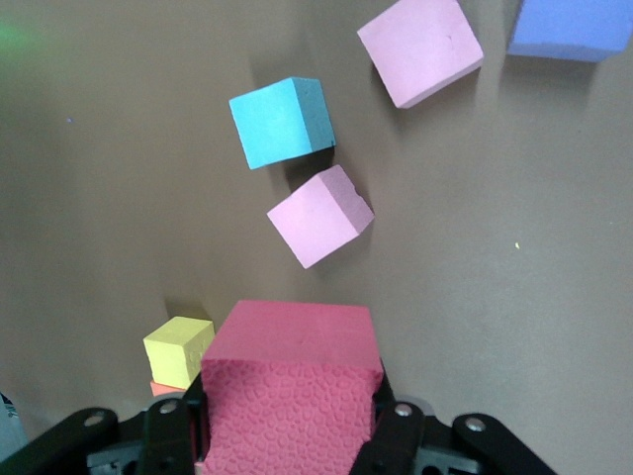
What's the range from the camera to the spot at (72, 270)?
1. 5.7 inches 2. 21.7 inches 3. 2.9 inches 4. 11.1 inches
2. 21.7 inches
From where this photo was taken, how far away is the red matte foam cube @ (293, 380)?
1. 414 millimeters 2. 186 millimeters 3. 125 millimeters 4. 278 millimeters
3. 125 millimeters
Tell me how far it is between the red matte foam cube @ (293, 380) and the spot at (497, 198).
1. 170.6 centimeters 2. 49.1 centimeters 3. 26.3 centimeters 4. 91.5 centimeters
3. 26.3 centimeters
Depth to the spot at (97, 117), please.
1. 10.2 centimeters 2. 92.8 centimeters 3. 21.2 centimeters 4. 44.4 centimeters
4. 44.4 centimeters
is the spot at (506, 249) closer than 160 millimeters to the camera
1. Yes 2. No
2. No
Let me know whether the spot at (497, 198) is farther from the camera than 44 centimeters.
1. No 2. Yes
1. No
